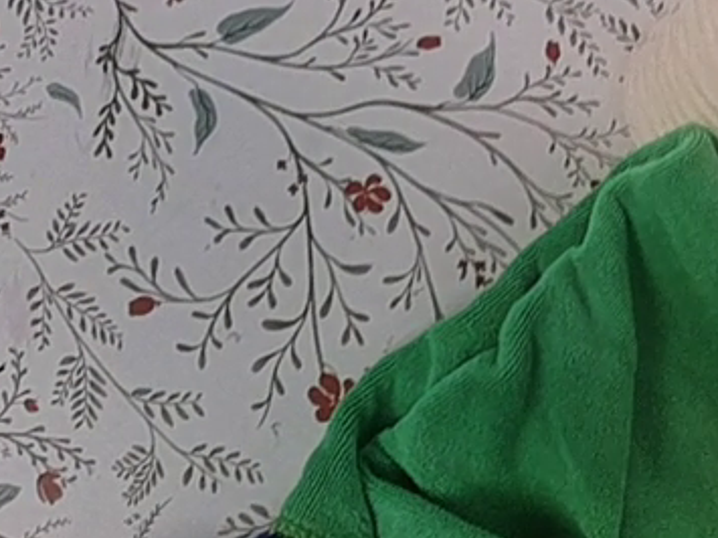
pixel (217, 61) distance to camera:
26.6 cm
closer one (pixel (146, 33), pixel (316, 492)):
Pixel (316, 492)
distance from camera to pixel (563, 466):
20.1 cm
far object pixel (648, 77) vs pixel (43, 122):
Pixel (43, 122)
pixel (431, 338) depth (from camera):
22.3 cm
